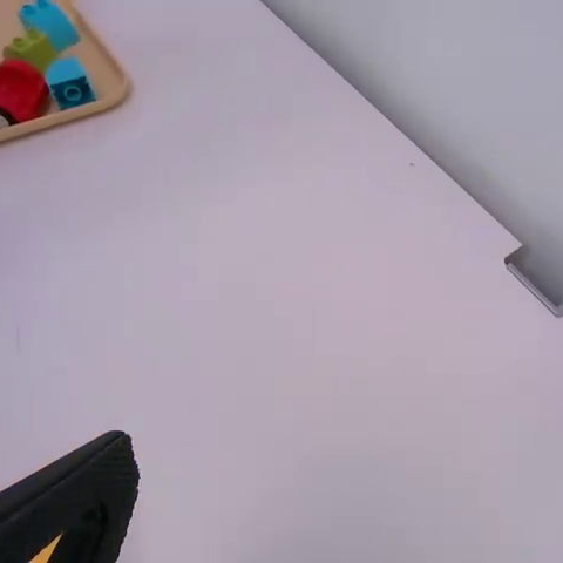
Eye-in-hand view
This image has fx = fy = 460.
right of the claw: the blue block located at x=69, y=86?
nope
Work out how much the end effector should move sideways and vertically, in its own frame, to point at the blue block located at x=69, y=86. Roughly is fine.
left: 24 cm, up: 6 cm
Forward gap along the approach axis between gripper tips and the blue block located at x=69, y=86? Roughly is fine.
35 cm
